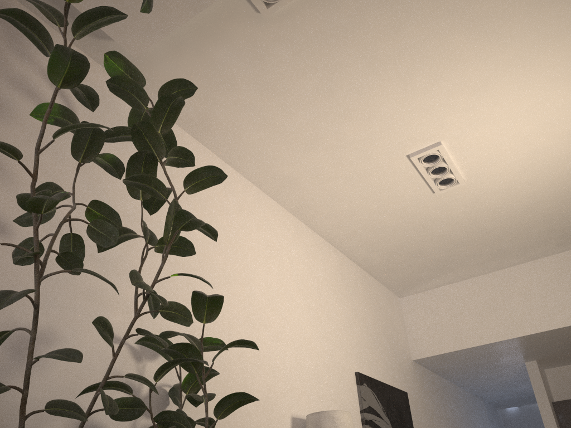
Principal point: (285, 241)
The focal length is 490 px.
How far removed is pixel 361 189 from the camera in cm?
423

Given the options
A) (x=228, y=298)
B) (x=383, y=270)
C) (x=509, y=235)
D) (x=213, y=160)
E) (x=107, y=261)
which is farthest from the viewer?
(x=383, y=270)

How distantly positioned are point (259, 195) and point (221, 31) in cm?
154

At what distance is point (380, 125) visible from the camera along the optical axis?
3.56 meters

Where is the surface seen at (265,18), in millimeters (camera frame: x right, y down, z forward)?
(-110, -1237, 2744)

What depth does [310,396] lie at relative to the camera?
148 inches

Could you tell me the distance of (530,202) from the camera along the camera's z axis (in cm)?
458

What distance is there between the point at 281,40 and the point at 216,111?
0.70 meters

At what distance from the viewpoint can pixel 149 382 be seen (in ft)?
5.97

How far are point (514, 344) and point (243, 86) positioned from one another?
443 centimetres

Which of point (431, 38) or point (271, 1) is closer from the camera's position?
point (271, 1)

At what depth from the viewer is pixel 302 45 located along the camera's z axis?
2.92 m

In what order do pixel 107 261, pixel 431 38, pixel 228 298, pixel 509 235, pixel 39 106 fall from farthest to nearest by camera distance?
pixel 509 235 > pixel 228 298 > pixel 431 38 > pixel 107 261 > pixel 39 106

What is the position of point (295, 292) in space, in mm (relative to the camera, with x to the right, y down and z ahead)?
(85, 424, 4090)

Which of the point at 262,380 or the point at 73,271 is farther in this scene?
the point at 262,380

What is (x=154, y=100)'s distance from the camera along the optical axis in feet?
10.5

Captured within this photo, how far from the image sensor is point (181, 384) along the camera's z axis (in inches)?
95.8

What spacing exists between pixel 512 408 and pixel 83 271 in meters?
9.80

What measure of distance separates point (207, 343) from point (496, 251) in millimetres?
3966

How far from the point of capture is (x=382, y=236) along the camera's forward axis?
4.96m

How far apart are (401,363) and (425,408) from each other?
68cm

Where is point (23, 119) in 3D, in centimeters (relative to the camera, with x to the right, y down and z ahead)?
(-125, -58, 236)

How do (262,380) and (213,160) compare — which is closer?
(262,380)
